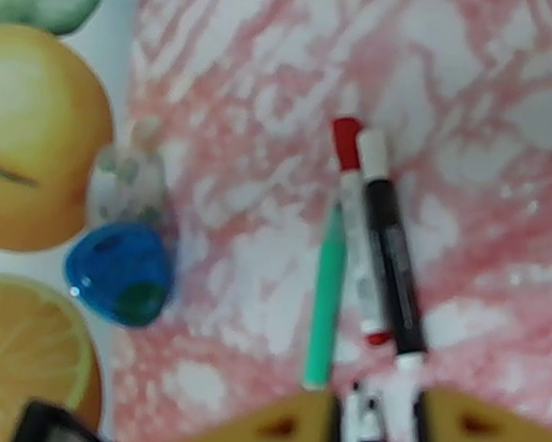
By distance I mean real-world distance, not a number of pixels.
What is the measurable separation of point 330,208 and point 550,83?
17.0cm

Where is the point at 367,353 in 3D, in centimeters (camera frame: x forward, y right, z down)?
(42.2, 5.3, 8.1)

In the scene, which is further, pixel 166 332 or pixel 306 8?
pixel 166 332

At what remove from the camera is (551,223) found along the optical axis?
1.051 ft

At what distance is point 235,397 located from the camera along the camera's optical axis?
1.781 ft

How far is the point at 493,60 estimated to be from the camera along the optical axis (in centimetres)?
36.0

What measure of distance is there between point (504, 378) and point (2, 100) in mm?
686

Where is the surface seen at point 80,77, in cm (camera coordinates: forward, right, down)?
(87.3, -25.2, -17.3)

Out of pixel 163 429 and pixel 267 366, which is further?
pixel 163 429

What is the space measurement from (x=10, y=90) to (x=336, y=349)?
0.568 m

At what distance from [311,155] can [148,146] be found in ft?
0.948

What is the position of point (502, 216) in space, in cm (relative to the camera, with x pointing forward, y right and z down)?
(34.6, 11.2, -0.1)

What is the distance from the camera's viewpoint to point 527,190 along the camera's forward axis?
0.334 meters

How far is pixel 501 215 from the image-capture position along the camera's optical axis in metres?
0.348

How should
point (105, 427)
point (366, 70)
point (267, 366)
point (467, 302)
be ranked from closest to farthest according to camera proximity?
1. point (467, 302)
2. point (366, 70)
3. point (267, 366)
4. point (105, 427)

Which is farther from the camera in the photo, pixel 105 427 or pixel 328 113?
pixel 105 427

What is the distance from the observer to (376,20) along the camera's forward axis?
447 mm

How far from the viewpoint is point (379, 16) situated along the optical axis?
1.452 feet

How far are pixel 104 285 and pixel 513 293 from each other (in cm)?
39.1

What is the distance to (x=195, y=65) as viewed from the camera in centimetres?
66.4

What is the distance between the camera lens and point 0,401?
0.772 m

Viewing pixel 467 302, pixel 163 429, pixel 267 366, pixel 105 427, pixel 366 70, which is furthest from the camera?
pixel 105 427

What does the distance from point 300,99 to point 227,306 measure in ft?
0.571
